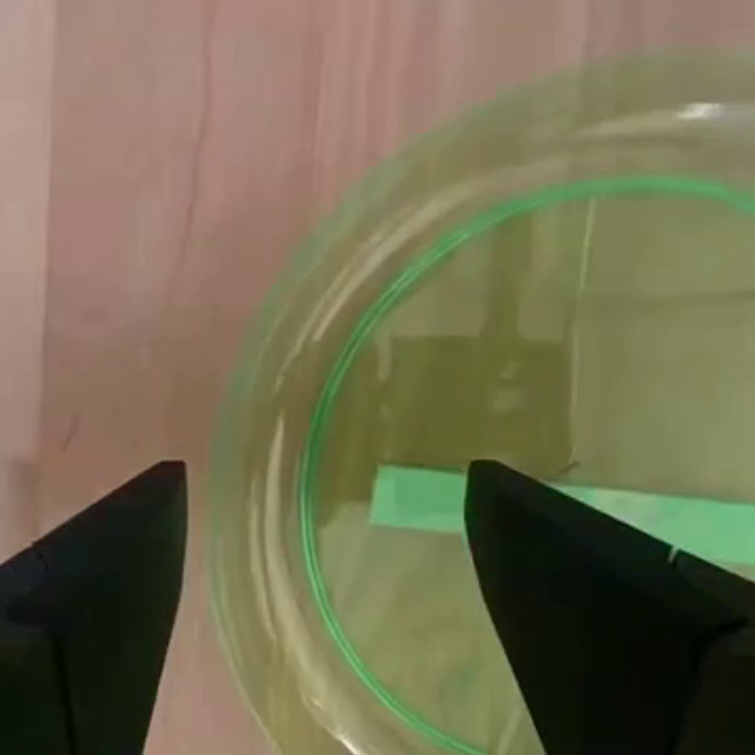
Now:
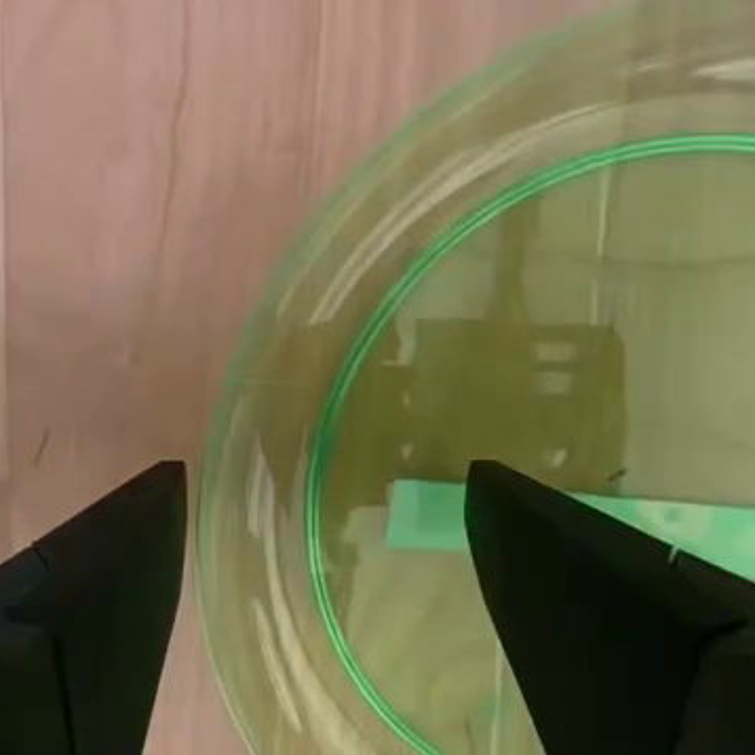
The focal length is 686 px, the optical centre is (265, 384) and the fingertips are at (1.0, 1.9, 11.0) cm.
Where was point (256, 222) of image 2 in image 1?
[261, 244]
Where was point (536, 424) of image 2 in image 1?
[499, 422]
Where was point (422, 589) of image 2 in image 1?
[405, 565]
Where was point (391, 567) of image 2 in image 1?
[375, 542]
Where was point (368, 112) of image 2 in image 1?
[355, 156]
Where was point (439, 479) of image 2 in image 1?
[419, 465]
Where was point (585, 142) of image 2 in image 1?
[543, 180]
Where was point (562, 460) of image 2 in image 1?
[522, 453]
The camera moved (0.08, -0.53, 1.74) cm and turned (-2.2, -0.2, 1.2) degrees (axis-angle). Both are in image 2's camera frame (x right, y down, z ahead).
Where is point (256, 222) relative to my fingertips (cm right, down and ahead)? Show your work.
Match in image 1: (261, 244)
Lens distortion: small
Corrected for the turn = (261, 244) rotated by (2.2, 0.2, -1.2) degrees = (260, 216)
Disparity in y = 216 − 222 = -6 px, too small to triangulate
Estimated depth ≈ 10.7 cm
Right of the camera = (x − centre x) × depth ÷ focal length = (256 − 265) × 10.7 ÷ 686 = -0.1 cm
Down from the camera = (y − centre y) × depth ÷ focal length = (222 − 384) × 10.7 ÷ 686 = -2.5 cm
Offset = (right, down, depth) − fingertips = (-0.1, -2.5, 10.7) − (1.0, 1.9, 11.0) = (-1.1, -4.4, -0.3) cm
Between the fingers? no
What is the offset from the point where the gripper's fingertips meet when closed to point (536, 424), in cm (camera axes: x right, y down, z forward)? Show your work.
Match in image 1: (499, 422)
Lens distortion: small
Corrected for the turn = (499, 422) rotated by (2.2, 0.2, -1.2) degrees = (502, 391)
Disparity in x = 502 − 536 = -34 px
Pixels from centre = 502 − 265 = 237 px
Depth = (focal length × move right − pixels from centre × move ahead) ÷ disparity = (686 × 0.08 − 237 × 1.74) ÷ (-34) = (54.88 − 412.38) ÷ (-34) = -357.5 ÷ (-34) = 10.5 cm
Right of the camera = (x − centre x) × depth ÷ focal length = (536 − 265) × 10.5 ÷ 686 = 4.1 cm
Down from the camera = (y − centre y) × depth ÷ focal length = (424 − 384) × 10.5 ÷ 686 = 0.6 cm
Offset = (right, down, depth) − fingertips = (4.1, 0.6, 10.5) − (1.0, 1.9, 11.0) = (3.1, -1.3, -0.5) cm
Between the fingers? maybe
